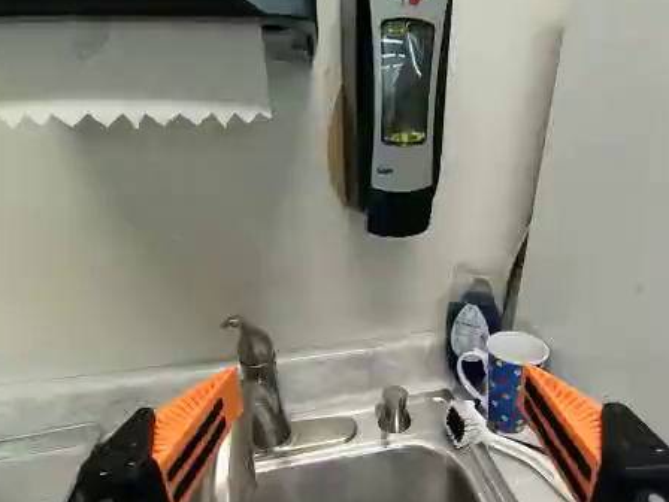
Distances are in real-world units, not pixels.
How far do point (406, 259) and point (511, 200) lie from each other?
0.638 ft

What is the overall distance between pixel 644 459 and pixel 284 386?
56.8 centimetres

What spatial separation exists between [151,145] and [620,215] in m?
0.56

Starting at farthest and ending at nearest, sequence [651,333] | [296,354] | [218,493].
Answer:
[296,354] → [651,333] → [218,493]

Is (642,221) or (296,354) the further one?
(296,354)

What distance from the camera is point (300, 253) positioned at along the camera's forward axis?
1.846ft

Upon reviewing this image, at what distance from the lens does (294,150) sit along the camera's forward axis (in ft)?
1.69

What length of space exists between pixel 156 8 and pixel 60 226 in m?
0.36

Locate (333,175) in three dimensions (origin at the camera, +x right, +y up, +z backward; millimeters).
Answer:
(1, 106, -530)

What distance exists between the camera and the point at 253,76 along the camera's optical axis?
0.32m

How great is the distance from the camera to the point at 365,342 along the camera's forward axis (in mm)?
618

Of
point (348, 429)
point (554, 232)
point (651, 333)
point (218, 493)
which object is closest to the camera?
point (218, 493)

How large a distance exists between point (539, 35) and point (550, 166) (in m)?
0.18

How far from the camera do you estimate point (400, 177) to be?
443mm

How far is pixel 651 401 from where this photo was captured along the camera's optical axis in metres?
0.32

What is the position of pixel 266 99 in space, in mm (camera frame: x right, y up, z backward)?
(-55, 125, -322)

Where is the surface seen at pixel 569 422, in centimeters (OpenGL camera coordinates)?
(8.7, -6.3, -11.6)

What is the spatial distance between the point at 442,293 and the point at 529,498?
32.9 cm

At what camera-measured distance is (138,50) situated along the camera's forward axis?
0.30 m

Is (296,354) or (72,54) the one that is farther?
(296,354)

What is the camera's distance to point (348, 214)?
1.806 ft

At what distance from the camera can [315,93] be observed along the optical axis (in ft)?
1.62

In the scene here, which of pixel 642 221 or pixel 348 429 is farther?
pixel 348 429
